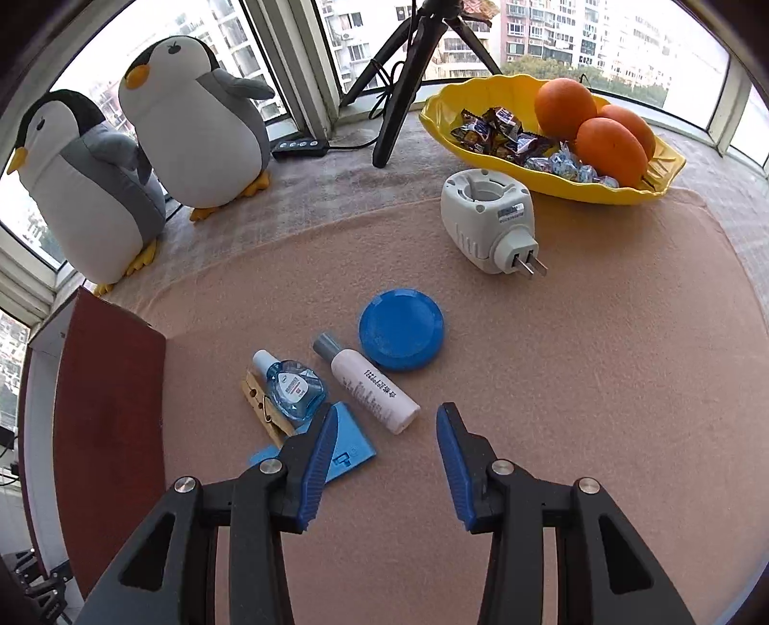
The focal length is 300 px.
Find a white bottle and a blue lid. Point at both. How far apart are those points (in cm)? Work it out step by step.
White bottle: at (368, 382), depth ≈ 15.5 cm
Blue lid: at (402, 330), depth ≈ 17.0 cm
Difference in the image plane ≈ 3.4 cm
Depth difference = 17.0 - 15.5 = 1.5 cm
Total distance = √(difference in the image plane² + depth difference²) = √(3.4² + 1.5²) = 3.7 cm
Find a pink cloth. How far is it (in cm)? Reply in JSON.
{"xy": [601, 385], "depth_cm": 14.9}
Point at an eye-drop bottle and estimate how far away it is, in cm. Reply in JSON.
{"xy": [289, 387], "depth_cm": 16.3}
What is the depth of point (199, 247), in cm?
25.4
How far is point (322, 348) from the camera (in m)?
0.172
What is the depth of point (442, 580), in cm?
12.3
